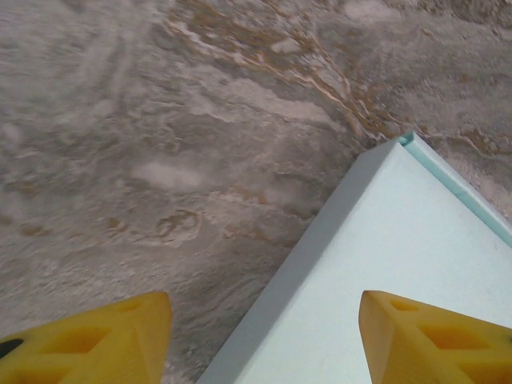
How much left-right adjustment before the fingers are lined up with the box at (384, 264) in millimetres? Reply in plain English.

The lateral shift required before the jaws line up with the box at (384, 264) is 52 mm right.

